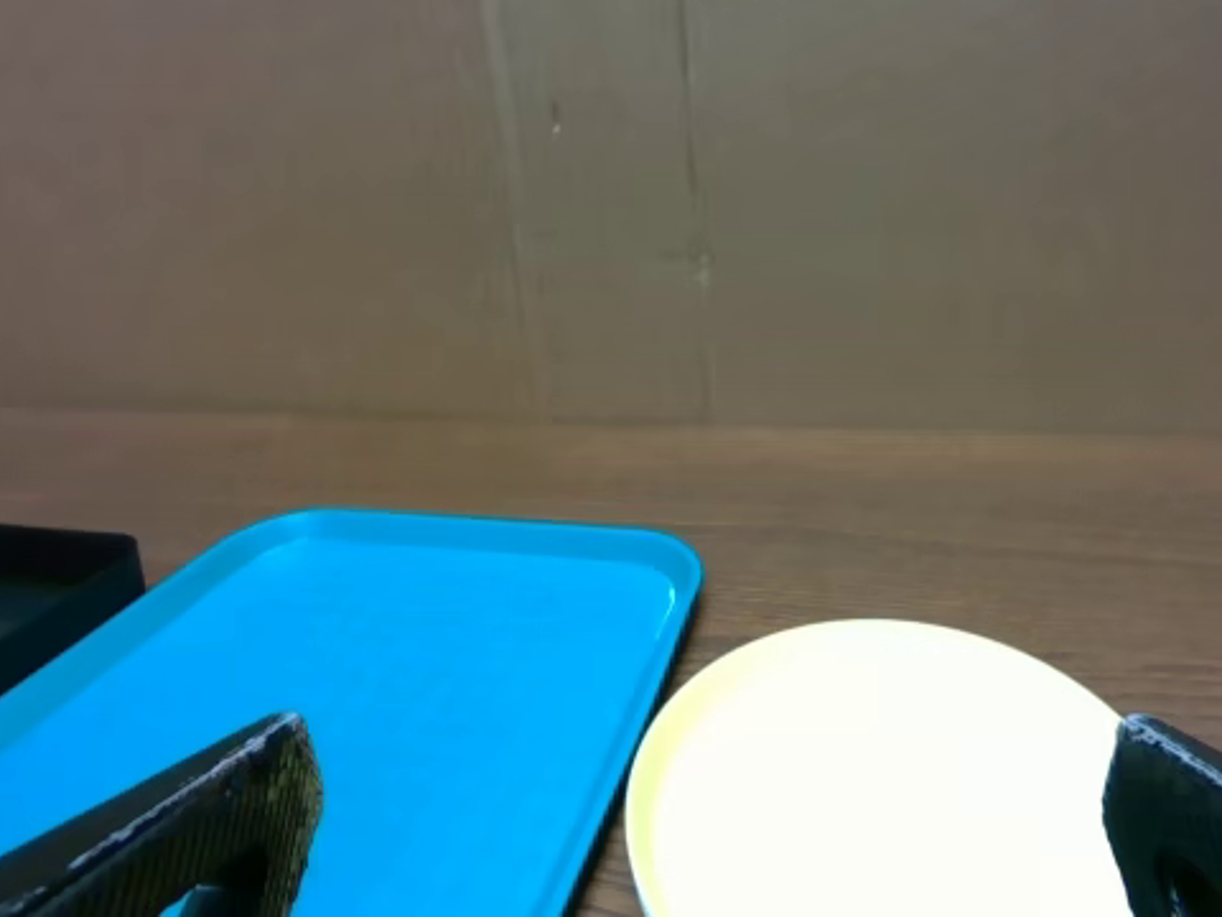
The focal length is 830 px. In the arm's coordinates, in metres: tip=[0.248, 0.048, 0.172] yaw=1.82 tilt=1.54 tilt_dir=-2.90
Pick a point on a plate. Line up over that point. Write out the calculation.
Plate: at (894, 762)
Going straight down, the gripper lands: below the image
Error right in the image ≈ 0.060 m
Error up in the image ≈ 0.166 m
Image right, in the arm's axes = (cos(yaw), sin(yaw)) = (cos(1.82), sin(1.82)) = (-0.247, 0.969)
Image up, in the arm's axes = (-sin(yaw), cos(yaw)) = (-0.969, -0.247)
Move = error right × image right + error up × image up = 0.060 × (-0.247, 0.969) + 0.166 × (-0.969, -0.247) = (-0.176, 0.017) m
New position = tip + move = (0.248, 0.048) + (-0.176, 0.017) = (0.072, 0.065) m
Length of the move = √((-0.176)² + 0.017²) = 0.177 m
Lined up to begin with (within 0.02 m)? 0.177 ≥ 0.02, so no
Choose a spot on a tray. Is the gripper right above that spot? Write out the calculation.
Tray: at (388, 666)
Going straight down, the gripper lands: below the image
Error right in the image ≈ -0.170 m
Error up in the image ≈ 0.247 m
Image right, in the arm's axes = (cos(yaw), sin(yaw)) = (cos(1.82), sin(1.82)) = (-0.247, 0.969)
Image up, in the arm's axes = (-sin(yaw), cos(yaw)) = (-0.969, -0.247)
Move = error right × image right + error up × image up = -0.170 × (-0.247, 0.969) + 0.247 × (-0.969, -0.247) = (-0.197, -0.226) m
New position = tip + move = (0.248, 0.048) + (-0.197, -0.226) = (0.051, -0.178) m
Length of the move = √((-0.197)² + (-0.226)²) = 0.300 m
Lined up (within 0.02 m)? 0.300 ≥ 0.02, so no
